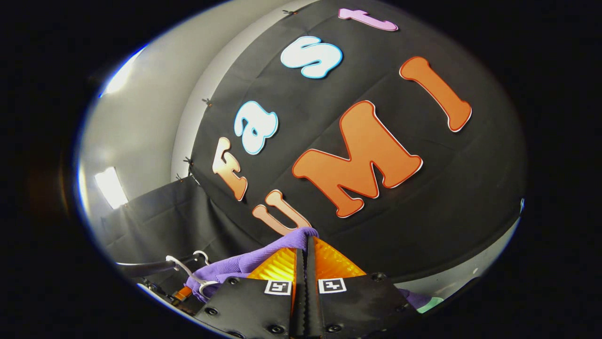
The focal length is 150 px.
Depth to the point at (215, 143), please. Answer in a sentence.
Along the camera's viewing axis, the point at (215, 143) is 71.5 centimeters out.
Guess how far the point at (407, 234) is from the lens. Tell me briefly.
The depth of the point at (407, 234) is 46.4 centimeters.
Compute the depth of the point at (331, 132) in camera coordinates. Answer in a sentence.
The distance from the camera to the point at (331, 132) is 46.2 centimeters.
Work out how far the point at (339, 83) is from the camera's viewpoint. Tell me briefly.
The camera depth at the point at (339, 83) is 39.8 centimeters.
